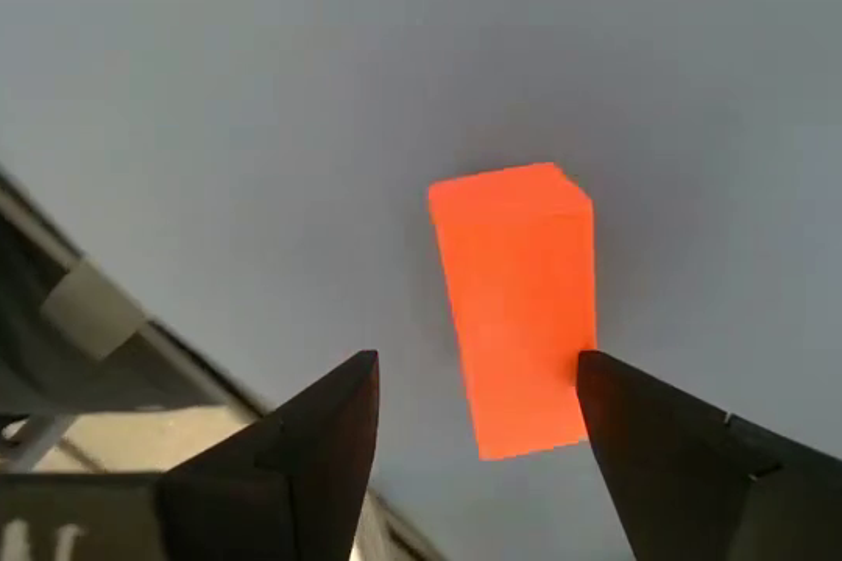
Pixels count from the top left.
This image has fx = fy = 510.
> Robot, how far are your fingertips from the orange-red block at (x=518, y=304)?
0.7 inches.
